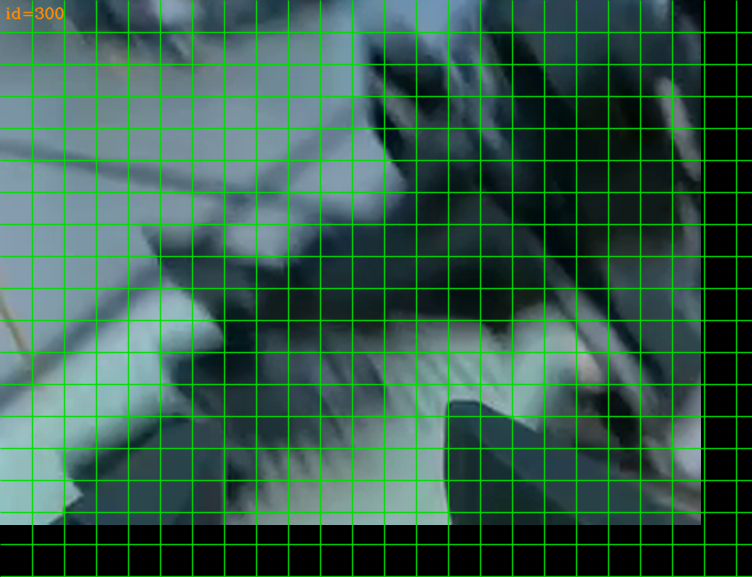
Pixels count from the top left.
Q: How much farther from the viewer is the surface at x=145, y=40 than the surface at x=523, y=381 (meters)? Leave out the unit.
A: 3.86
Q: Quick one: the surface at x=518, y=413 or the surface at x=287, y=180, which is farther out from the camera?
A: surface at x=287, y=180
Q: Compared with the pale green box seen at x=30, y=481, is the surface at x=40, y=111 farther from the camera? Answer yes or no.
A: yes
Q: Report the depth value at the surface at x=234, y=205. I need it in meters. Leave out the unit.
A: 2.82
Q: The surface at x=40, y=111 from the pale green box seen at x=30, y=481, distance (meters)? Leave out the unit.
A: 3.55
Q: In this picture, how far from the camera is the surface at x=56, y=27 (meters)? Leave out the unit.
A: 4.73
